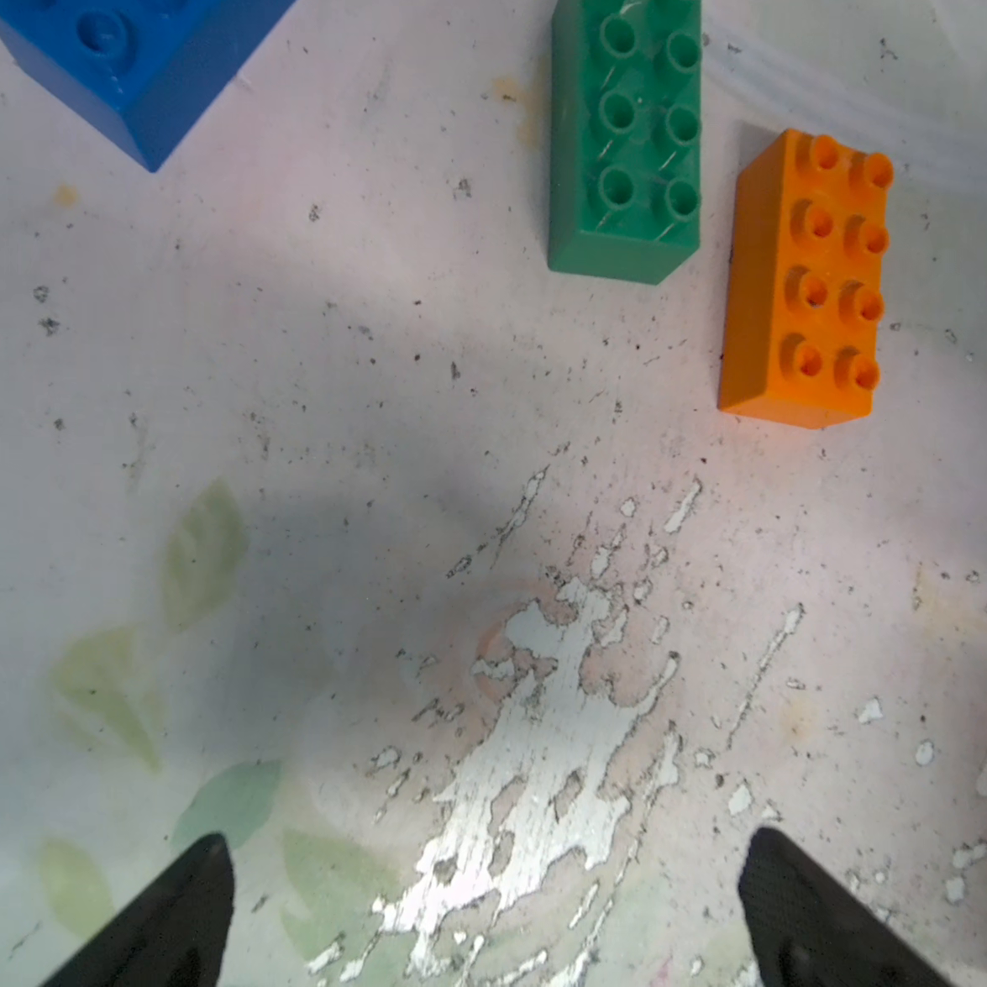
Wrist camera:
On a slide of this picture viewed from its reverse side, which way from the green brick near (627, 26) is the blue brick near (133, 47), right or left? Answer: Right
Looking at this photo, which side of the orange brick near (800, 372) holds the green brick near (627, 26), right or left? Answer: Left
Suppose this photo were printed on window glass so it reads correctly from indoors. Seen from outdoors, is the blue brick near (133, 47) to the left or right of the orange brick near (800, 372)? Answer: Right
